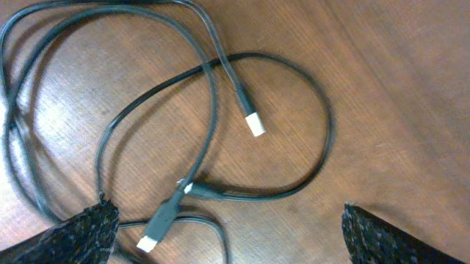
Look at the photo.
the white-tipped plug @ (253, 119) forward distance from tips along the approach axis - 7 cm
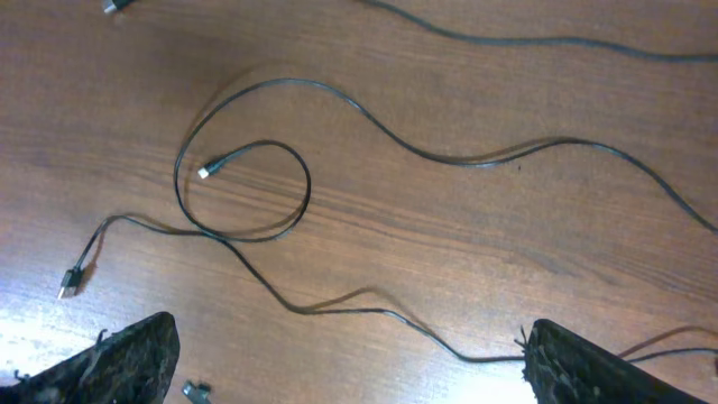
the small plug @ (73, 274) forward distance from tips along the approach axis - 22 cm
